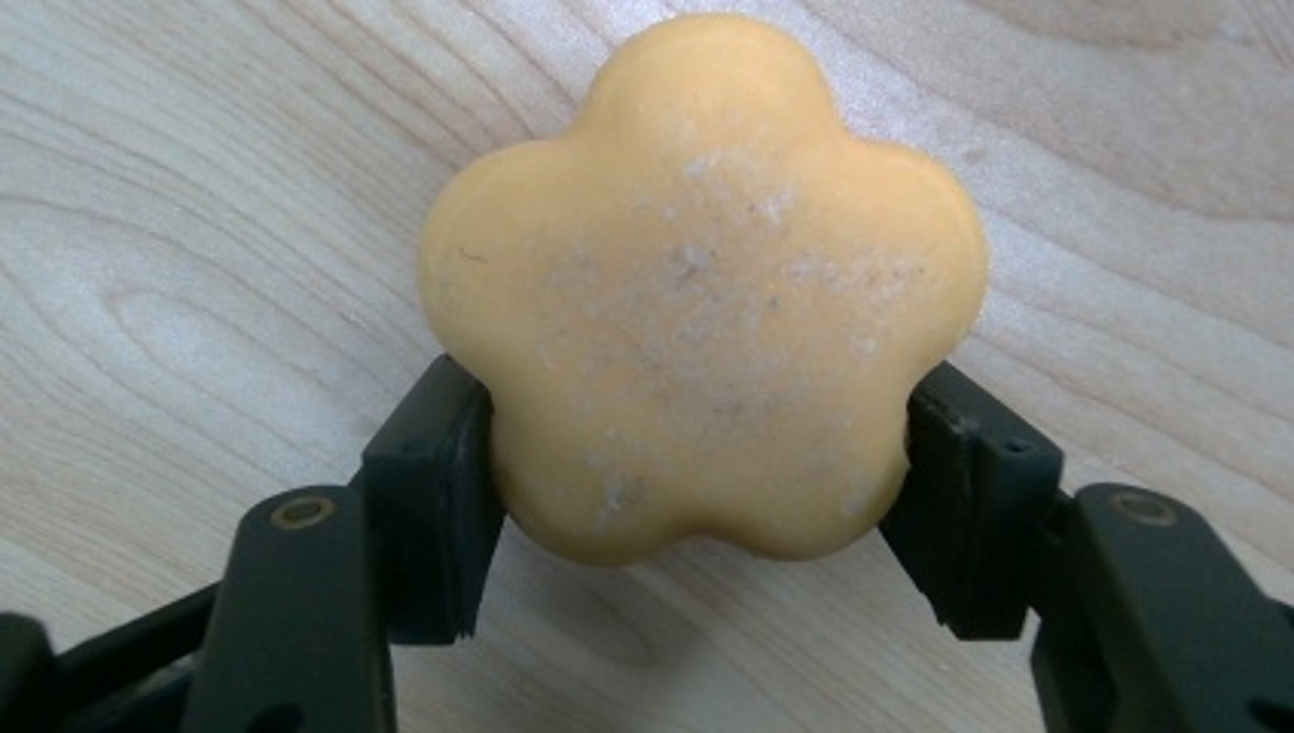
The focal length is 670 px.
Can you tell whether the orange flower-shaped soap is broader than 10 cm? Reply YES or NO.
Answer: NO.
